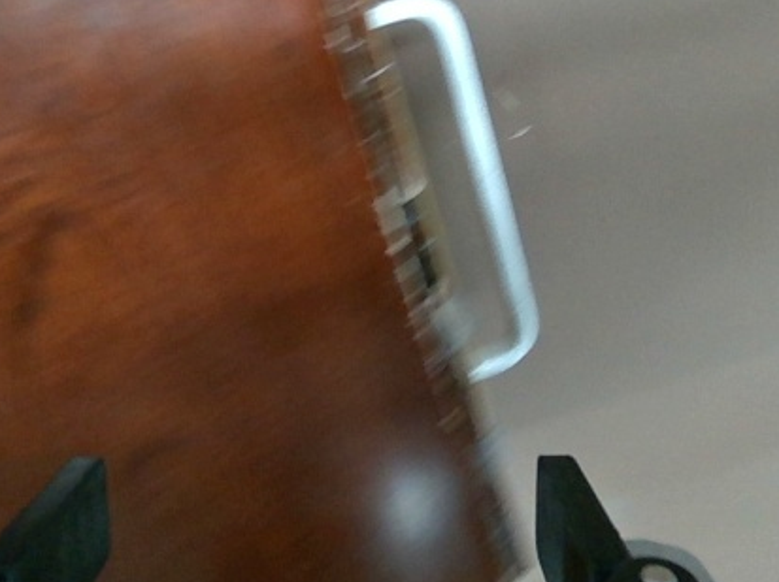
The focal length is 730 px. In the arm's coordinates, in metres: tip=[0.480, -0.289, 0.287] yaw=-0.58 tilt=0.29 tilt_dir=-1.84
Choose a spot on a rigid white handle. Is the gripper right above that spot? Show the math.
Rigid white handle: pixel (497, 204)
Spot straight below the gripper: (312, 296)
Offset right in the image ~ 0.120 m
Offset up in the image ~ -0.054 m, ignoring height (the point only appears above the landing spot because of the viewpoint)
Image right, in the arm's axes = (cos(yaw), sin(yaw)) = (cos(-0.58), sin(-0.58)) = (0.836, -0.548)
Image up, in the arm's axes = (-sin(yaw), cos(yaw)) = (0.548, 0.836)
Move = offset right * image right + offset up * image up = 0.120 * (0.836, -0.548) + (-0.054) * (0.548, 0.836) = (0.071, -0.111) m
Target = tip + move = (0.480, -0.289) + (0.071, -0.111) = (0.551, -0.400) m
Length of the move = sqrt(0.071**2 + (-0.111)**2) = 0.132 m
Lined up (within 0.02 m)? 0.132 >= 0.02, so no
